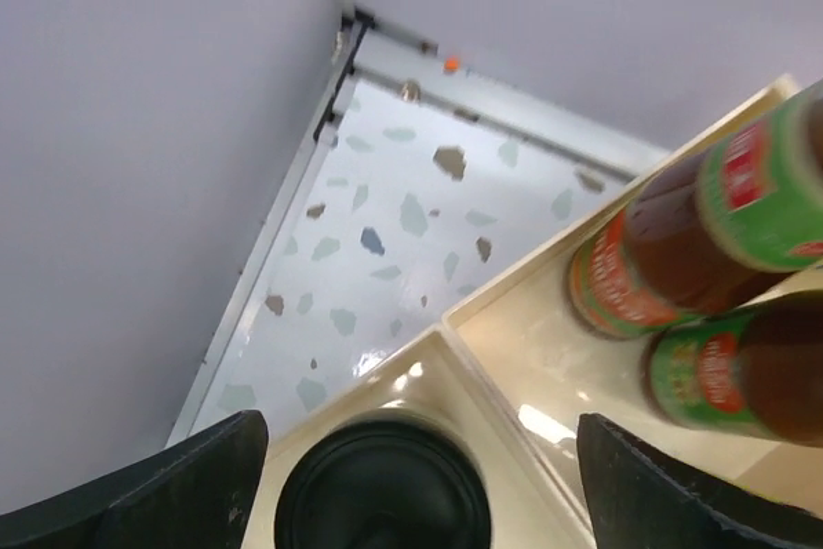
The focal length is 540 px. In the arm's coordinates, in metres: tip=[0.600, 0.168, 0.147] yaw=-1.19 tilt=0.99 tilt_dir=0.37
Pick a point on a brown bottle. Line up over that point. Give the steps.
Brown bottle: pixel (736, 217)
Where the gripper would land: (420, 424)
Error right in the picture ≈ 0.078 m
Error up in the picture ≈ 0.052 m
Picture right, in the arm's axes = (cos(yaw), sin(yaw)) = (cos(-1.19), sin(-1.19)) = (0.372, -0.928)
Picture up, in the arm's axes = (-sin(yaw), cos(yaw)) = (0.928, 0.372)
Move = error right × picture right + error up × picture up = 0.078 × (0.372, -0.928) + 0.052 × (0.928, 0.372) = (0.077, -0.053) m
Goal = tip + move = (0.600, 0.168) + (0.077, -0.053) = (0.677, 0.115) m
Distance to move = √(0.077² + (-0.053)²) = 0.093 m
Lined up to begin with (within 0.02 m)? 0.093 ≥ 0.02, so no
